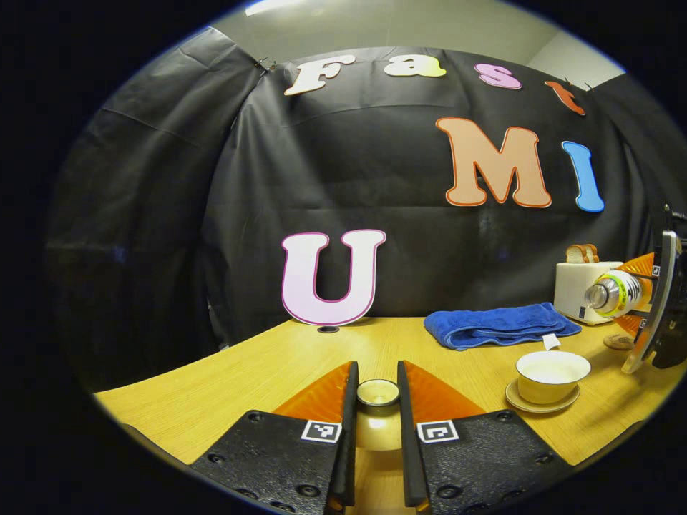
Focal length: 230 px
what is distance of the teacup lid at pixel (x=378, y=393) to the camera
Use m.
Approximately 0.107 m
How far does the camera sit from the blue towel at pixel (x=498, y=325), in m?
Approximately 0.370 m
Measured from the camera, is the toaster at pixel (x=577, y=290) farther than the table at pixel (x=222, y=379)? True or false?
True
